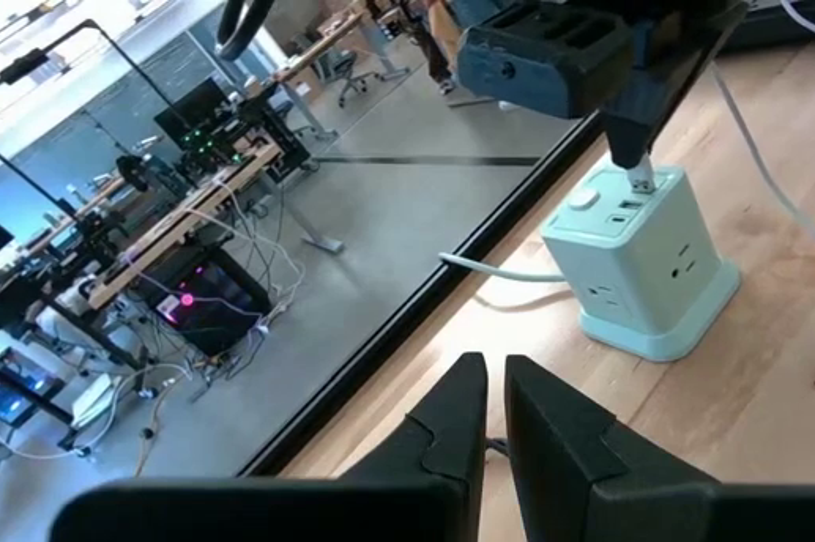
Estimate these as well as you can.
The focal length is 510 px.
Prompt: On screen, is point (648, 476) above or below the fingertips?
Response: below

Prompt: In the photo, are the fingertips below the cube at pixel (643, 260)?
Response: yes

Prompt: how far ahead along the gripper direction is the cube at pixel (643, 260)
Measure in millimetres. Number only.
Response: 156

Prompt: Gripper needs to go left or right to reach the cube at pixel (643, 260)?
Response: right

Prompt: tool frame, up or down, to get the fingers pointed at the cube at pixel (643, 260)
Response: down

